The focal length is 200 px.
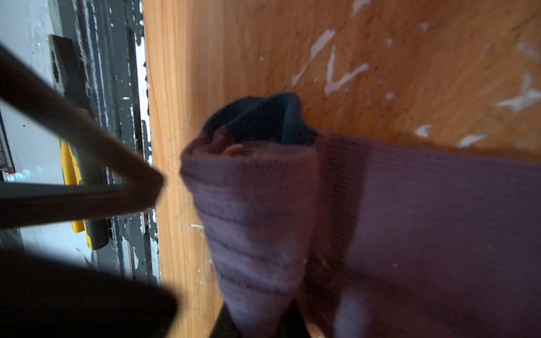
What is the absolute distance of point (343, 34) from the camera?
75 mm

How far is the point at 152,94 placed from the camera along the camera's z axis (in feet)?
0.421

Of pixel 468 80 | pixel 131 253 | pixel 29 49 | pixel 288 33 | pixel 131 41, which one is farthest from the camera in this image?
pixel 29 49

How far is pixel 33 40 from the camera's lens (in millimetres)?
201

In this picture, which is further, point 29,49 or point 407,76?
point 29,49

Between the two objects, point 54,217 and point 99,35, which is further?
point 99,35

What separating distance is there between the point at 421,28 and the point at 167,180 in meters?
0.148

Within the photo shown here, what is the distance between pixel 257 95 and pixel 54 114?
0.239 feet

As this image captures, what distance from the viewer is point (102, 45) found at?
148 mm

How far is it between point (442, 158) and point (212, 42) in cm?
10.7

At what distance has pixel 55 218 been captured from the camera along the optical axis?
0.221 ft

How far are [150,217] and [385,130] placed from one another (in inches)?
6.88

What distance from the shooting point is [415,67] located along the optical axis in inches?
2.68

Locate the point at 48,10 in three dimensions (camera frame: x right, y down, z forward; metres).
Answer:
(-0.204, -0.137, 0.171)

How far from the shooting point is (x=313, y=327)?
0.102 metres

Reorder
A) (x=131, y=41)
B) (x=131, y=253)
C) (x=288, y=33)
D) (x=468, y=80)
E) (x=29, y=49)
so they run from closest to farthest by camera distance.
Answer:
(x=468, y=80), (x=288, y=33), (x=131, y=41), (x=131, y=253), (x=29, y=49)

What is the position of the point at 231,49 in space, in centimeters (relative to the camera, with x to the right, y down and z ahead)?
(-1.9, -5.4, 9.6)

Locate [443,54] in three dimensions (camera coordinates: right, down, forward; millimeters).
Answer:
(53, -33, 65)

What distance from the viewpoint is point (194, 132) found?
11.8 centimetres

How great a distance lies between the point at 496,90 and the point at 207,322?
0.620 ft

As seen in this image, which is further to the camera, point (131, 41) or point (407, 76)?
point (131, 41)

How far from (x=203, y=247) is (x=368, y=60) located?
131 millimetres
